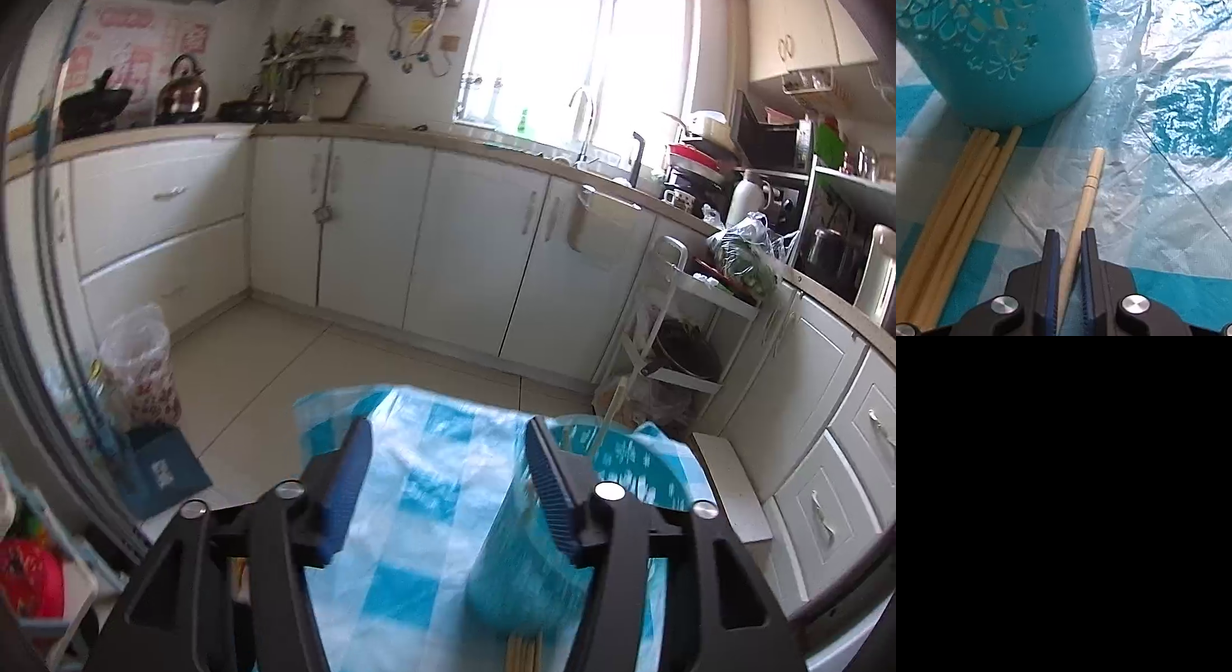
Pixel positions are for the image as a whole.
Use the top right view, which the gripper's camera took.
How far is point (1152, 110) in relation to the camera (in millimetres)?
165

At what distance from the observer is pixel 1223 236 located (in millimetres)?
116

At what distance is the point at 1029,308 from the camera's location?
8.3 cm

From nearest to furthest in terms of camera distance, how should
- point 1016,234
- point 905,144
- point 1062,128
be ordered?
1. point 1016,234
2. point 1062,128
3. point 905,144

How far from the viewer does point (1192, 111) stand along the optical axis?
0.518 feet

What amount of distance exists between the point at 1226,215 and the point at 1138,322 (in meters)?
0.069

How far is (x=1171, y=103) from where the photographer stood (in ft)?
0.540

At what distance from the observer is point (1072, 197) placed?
147 millimetres

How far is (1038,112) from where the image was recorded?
17.7cm

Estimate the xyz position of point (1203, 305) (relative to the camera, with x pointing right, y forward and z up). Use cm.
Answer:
(4.9, 10.2, -4.9)

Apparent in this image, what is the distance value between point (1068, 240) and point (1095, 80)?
0.101 meters

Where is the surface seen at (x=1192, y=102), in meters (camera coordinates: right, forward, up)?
(0.067, 0.162, 0.034)

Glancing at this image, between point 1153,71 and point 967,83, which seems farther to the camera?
point 1153,71

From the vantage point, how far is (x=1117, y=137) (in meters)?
0.161

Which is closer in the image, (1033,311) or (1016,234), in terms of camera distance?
(1033,311)

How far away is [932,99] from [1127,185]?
6.46 inches

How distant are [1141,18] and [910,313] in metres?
0.235
